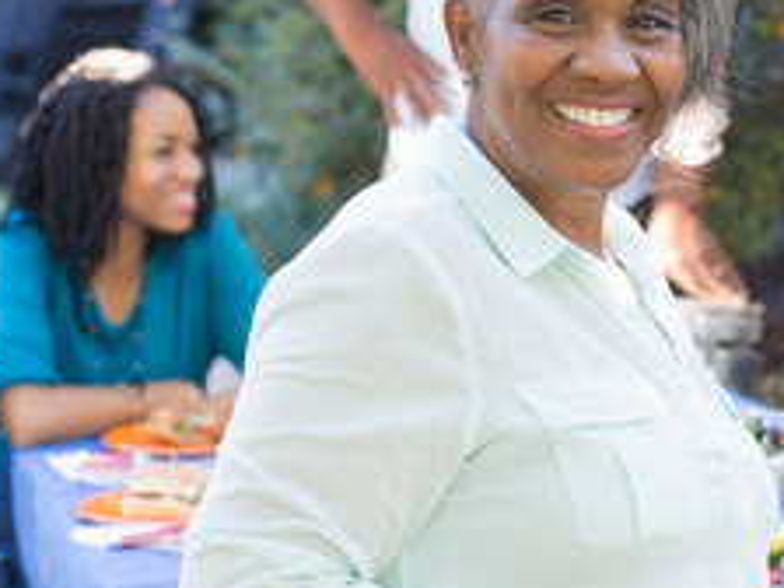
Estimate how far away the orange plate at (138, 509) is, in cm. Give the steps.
Endpoints: (78, 506), (194, 508)
Real span ≈ 15.9 cm
Apparent span = √((194 - 78)² + (508 - 506)²) = 116 px
Focal length ≈ 2350 px
Distance from the camera = focal length · real span / apparent span = 2350 · 15.9 / 116 = 322.1 cm
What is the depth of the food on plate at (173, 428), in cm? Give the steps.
Endpoints: (132, 432), (226, 426)
Real span ≈ 14.6 cm
Apparent span = √((226 - 132)² + (432 - 426)²) = 94 px
Distance from the camera = focal length · real span / apparent span = 2350 · 14.6 / 94 = 365.0 cm
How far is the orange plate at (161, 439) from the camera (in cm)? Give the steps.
Endpoints: (102, 434), (219, 444)
Real span ≈ 18.0 cm
Apparent span = √((219 - 102)² + (444 - 434)²) = 117 px
Distance from the camera = focal length · real span / apparent span = 2350 · 18.0 / 117 = 361.5 cm
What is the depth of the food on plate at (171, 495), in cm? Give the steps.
Endpoints: (124, 492), (203, 491)
Real span ≈ 10.9 cm
Apparent span = √((203 - 124)² + (492 - 491)²) = 79 px
Distance from the camera = focal length · real span / apparent span = 2350 · 10.9 / 79 = 324.2 cm
